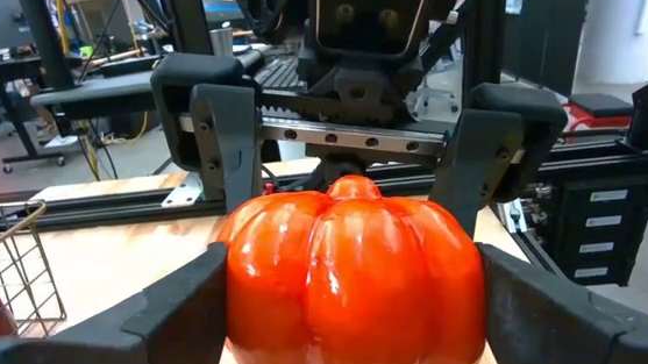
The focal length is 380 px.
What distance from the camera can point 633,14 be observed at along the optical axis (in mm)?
3352

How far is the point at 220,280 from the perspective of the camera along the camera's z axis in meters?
0.087

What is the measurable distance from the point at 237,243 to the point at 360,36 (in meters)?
0.120

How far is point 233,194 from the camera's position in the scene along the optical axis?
14.5cm

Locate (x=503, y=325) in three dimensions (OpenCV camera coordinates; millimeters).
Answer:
(42, 33, 86)

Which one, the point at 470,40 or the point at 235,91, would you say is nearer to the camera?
the point at 235,91

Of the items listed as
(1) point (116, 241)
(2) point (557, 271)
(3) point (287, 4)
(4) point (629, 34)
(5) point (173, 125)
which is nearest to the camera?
(5) point (173, 125)

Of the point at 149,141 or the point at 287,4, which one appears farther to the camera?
the point at 149,141

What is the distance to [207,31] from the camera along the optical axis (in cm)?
46.7

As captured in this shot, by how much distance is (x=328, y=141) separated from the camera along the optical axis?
0.608ft

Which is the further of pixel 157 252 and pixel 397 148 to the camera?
pixel 157 252

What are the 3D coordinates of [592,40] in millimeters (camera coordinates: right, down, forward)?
(2531, -1336, 3590)

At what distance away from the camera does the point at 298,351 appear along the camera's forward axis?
0.083 m

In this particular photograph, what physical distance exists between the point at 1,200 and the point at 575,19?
16.633 feet

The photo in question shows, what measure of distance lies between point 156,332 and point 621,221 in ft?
2.068

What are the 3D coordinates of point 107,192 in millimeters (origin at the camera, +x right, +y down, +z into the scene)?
(-377, 18, 647)

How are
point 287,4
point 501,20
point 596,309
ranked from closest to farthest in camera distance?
1. point 596,309
2. point 287,4
3. point 501,20

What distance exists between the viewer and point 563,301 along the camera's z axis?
2.74 inches

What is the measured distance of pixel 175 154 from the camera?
19.1 cm

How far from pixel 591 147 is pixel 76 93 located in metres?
1.013

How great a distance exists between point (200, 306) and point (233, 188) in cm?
7.3

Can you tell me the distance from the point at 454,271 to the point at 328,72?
11.9 centimetres

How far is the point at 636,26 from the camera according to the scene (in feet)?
11.062
